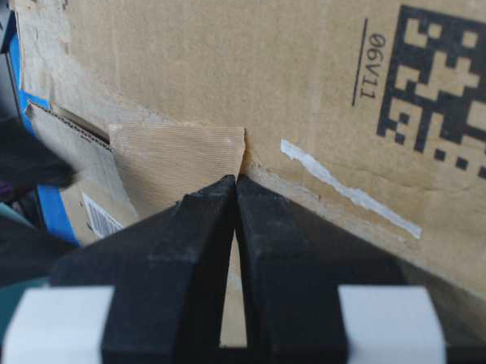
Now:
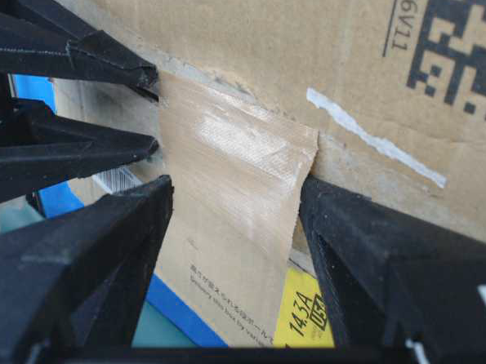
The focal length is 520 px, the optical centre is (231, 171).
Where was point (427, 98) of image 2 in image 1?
[397, 146]
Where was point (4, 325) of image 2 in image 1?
on the gripper
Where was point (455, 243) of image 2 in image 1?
on the gripper
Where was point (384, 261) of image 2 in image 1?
on the gripper
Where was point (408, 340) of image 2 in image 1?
on the gripper
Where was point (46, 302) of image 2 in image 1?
on the gripper
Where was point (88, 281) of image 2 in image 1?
on the gripper
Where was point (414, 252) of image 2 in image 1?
on the gripper
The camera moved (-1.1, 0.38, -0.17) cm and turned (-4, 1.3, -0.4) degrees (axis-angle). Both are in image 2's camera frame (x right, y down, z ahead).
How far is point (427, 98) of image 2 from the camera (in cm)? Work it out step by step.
Same point in image 1: (397, 146)
Lens distortion: small
With the camera's turn undone = (397, 146) rotated by (4, -1.3, 0.4) degrees = (385, 111)
Shift in x = 385 - 427 = -42 px
Pixels from centre = 385 - 231 = 154 px
Depth = (focal length × move right - pixels from centre × move ahead) / shift = (520 × (-1.1) - 154 × (-0.17)) / (-42) = (-572 - (-26.18)) / (-42) = -545.82 / (-42) = 13.0 cm
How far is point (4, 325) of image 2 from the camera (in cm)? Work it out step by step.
Same point in image 1: it moves with the camera, so can't triangulate
Estimated depth ≈ 8.2 cm
